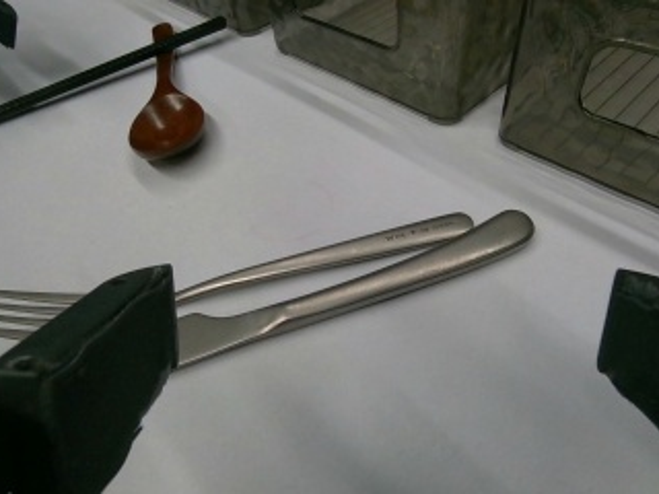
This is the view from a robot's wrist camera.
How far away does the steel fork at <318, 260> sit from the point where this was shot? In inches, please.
Approx. 7.2 inches.
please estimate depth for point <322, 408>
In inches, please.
Approx. 5.7 inches.
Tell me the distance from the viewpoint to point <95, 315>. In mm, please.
Approx. 65 millimetres.
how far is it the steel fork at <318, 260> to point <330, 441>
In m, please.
Approx. 0.071 metres.
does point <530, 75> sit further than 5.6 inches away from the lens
Yes.
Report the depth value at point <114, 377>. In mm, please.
Approx. 66 millimetres.
